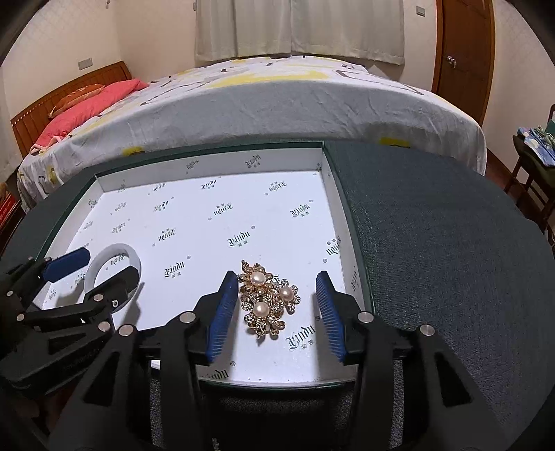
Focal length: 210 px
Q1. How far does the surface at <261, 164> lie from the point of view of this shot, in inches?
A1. about 9.0 inches

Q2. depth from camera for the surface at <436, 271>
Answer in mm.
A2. about 139 millimetres

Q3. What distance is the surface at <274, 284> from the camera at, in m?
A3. about 0.130 metres

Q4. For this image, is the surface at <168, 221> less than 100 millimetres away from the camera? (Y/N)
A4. N

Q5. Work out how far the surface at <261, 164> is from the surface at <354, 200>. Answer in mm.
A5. about 107 millimetres

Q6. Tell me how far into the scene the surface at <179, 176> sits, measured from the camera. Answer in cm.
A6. about 23.8 centimetres

